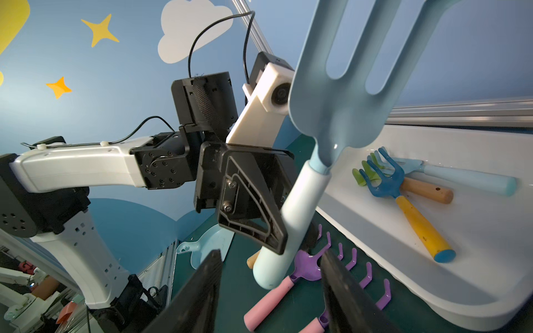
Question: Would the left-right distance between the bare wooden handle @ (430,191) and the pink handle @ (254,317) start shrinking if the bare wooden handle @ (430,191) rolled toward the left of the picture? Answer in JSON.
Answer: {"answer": "yes"}

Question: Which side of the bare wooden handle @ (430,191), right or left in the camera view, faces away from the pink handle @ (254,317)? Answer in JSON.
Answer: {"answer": "right"}

